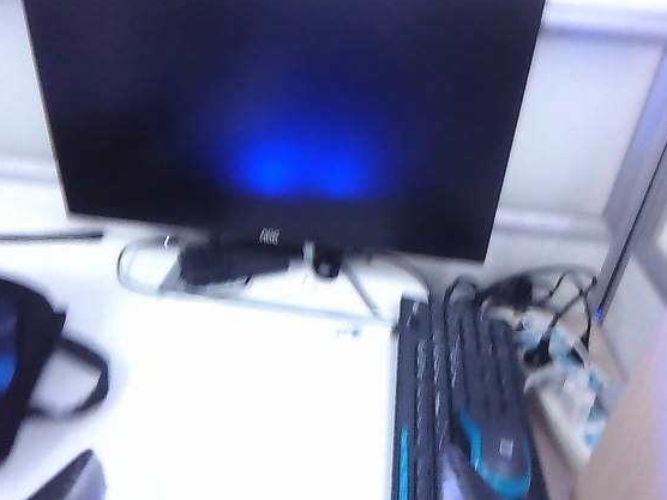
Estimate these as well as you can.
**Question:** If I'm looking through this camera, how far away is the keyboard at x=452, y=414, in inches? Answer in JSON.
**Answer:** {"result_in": 21.4}

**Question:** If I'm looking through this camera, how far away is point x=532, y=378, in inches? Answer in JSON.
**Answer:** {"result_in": 25.4}

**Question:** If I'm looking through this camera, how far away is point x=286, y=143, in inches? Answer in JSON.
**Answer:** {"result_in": 24.8}

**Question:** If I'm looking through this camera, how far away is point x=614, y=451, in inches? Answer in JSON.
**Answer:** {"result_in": 19.5}

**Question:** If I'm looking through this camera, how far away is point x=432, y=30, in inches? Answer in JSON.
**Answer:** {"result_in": 21.5}

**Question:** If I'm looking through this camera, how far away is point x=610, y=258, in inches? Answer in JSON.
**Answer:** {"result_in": 30.4}

